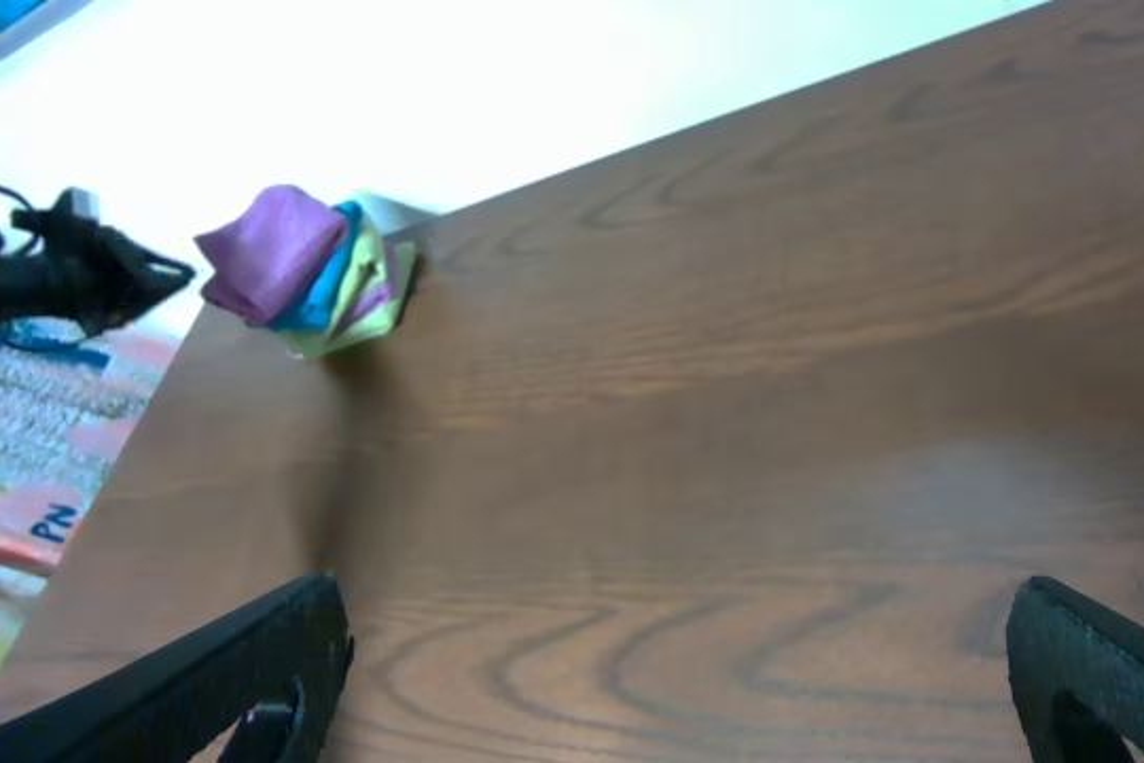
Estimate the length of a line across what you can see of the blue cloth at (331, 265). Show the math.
Physical size ≈ 15.2 cm
Edges: (296, 329), (361, 213)
Size in the image = √((361 − 296)² + (329 − 213)²) = 133 px
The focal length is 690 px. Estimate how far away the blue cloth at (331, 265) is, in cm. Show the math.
Depth = focal length × physical size ÷ size in the image = 690 × 15.2 ÷ 133 = 78.9 cm
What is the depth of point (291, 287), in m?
0.75
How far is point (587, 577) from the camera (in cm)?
51.2
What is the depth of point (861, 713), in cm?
38.8
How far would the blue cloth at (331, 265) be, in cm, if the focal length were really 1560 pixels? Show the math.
Depth = focal length × physical size ÷ size in the image = 1560 × 15.2 ÷ 133 = 178.3 cm
